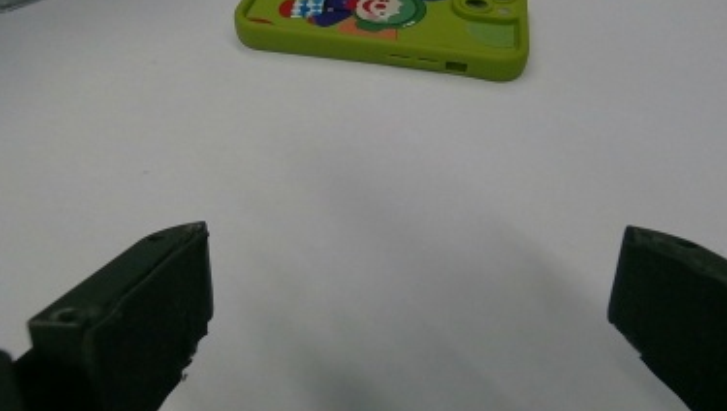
Query: Give the pixel coordinates of the green phone.
Result: (384, 22)
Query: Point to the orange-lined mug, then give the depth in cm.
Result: No orange-lined mug in this image
Query: I want to know how far the spot at (30, 47) is from the camera. [cm]
Result: 22.4
